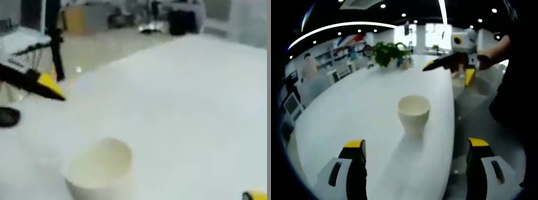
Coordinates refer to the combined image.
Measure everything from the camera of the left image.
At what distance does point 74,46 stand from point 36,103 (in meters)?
4.085

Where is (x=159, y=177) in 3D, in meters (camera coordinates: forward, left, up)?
(0.325, -0.042, -0.121)

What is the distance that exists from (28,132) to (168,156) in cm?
30.2

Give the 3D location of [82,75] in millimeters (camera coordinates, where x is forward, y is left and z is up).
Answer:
(720, 169, 82)

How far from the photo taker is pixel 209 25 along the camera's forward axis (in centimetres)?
218.7

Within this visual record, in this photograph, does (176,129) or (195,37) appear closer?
(176,129)

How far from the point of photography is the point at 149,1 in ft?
16.402

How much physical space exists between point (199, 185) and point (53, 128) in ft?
1.054

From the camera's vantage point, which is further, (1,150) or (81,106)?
(81,106)

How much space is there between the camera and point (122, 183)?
0.186 m

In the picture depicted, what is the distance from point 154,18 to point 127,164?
536.6 centimetres

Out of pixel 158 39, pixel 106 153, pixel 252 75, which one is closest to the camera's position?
pixel 106 153

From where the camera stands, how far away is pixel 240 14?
1.027m

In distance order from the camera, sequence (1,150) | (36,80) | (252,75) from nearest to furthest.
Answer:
(36,80) < (1,150) < (252,75)

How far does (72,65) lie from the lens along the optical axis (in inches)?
128.60

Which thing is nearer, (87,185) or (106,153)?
(87,185)

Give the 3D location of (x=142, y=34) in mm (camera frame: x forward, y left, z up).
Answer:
(4902, -232, 1506)

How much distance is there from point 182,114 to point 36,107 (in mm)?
367

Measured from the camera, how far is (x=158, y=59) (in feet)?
2.753

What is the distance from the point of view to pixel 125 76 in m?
0.692

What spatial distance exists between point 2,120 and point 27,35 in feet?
1.181

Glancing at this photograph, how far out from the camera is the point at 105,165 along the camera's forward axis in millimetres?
204

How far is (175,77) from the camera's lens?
671mm
